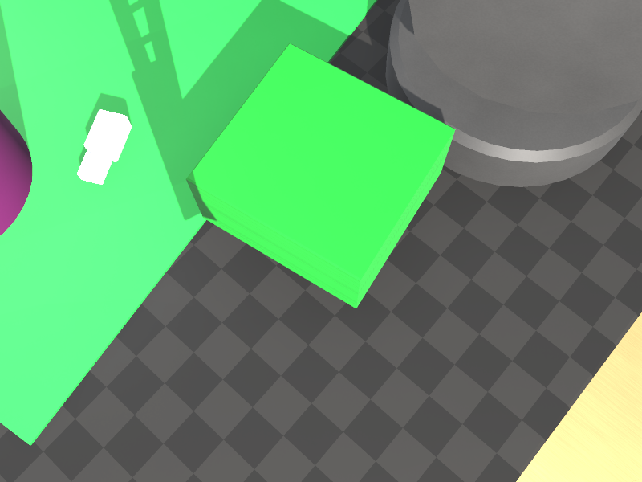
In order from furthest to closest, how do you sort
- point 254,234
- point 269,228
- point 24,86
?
point 24,86, point 254,234, point 269,228

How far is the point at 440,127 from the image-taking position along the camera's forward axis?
313mm

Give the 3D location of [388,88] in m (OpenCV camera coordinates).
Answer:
(0.036, -0.081, 0.369)

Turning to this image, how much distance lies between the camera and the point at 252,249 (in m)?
0.344

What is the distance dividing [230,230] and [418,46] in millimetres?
130

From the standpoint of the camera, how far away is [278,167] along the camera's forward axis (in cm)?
30.7

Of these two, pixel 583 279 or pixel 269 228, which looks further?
pixel 583 279

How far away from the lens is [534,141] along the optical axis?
32.4 cm

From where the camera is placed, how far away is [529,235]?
13.59 inches

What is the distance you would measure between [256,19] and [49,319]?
19.6 centimetres

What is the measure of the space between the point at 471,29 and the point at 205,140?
155 millimetres

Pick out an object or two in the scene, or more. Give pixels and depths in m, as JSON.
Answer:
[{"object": "plug", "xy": [103, 145], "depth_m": 0.349}]

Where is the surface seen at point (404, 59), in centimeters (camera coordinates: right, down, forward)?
(4.1, -8.9, 34.1)

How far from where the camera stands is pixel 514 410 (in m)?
0.315

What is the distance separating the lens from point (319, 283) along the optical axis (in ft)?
1.080

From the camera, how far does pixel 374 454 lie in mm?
309

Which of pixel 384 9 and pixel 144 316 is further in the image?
pixel 384 9

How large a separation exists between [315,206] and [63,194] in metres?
0.140
